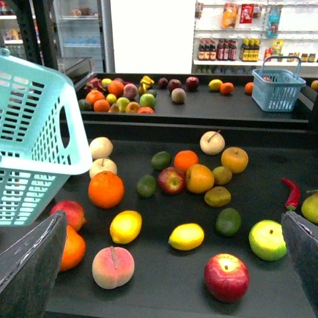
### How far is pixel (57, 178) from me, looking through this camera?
Somewhere near 388 millimeters.

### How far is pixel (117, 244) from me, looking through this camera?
Somewhere near 622 millimeters.

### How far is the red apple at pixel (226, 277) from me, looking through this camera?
Somewhere near 490 millimeters.

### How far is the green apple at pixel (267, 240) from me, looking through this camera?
Somewhere near 583 millimeters.

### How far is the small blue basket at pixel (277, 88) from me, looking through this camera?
Somewhere near 1525 millimeters.

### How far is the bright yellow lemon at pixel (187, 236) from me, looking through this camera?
Somewhere near 607 millimeters.

